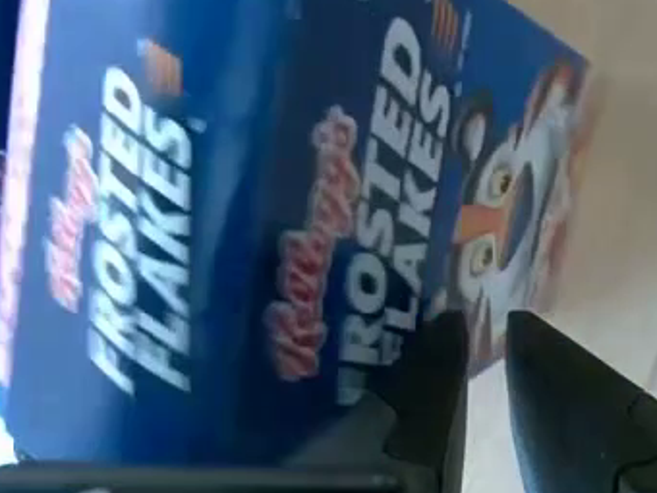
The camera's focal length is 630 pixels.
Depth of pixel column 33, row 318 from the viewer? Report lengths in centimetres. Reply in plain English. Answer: It's roughly 8.2 cm from the lens.
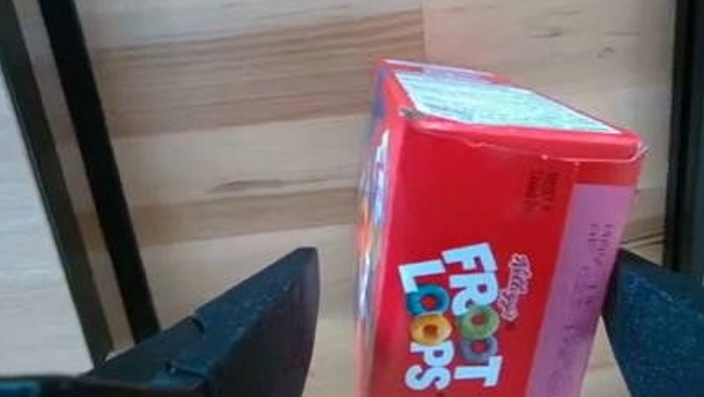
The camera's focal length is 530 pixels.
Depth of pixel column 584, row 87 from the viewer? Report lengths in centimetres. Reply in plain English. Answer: It's roughly 19.7 cm from the lens.
